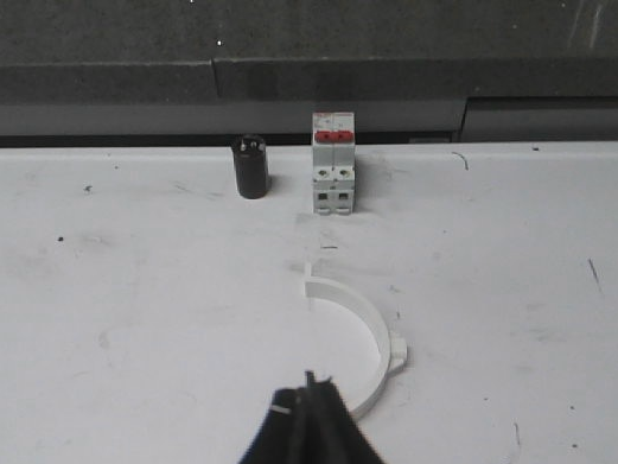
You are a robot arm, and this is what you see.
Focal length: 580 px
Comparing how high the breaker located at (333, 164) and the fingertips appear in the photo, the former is higher.
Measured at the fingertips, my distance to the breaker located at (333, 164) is 0.39m.
